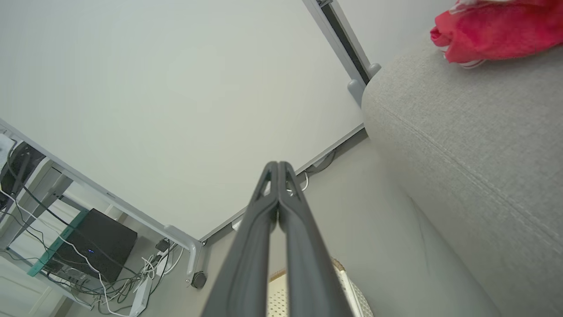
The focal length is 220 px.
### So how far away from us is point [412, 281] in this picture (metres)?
0.457 metres

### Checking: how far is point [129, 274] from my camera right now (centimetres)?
155.9 centimetres

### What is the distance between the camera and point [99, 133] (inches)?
28.4 inches

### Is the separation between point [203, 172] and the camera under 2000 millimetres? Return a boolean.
true

